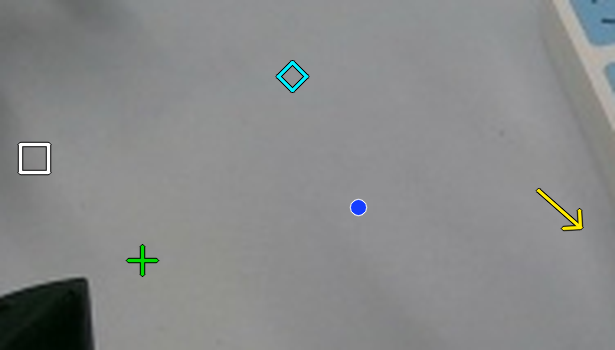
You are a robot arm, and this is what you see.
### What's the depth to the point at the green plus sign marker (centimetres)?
26.7 cm

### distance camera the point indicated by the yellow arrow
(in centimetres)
22.9 cm

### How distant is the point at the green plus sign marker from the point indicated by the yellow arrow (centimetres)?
15.7 cm

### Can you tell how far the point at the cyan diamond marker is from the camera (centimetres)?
30.3 cm

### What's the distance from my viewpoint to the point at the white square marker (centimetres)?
31.4 cm

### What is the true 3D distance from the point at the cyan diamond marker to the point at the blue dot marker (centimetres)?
7.4 cm

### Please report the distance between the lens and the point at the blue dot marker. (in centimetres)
25.7 cm

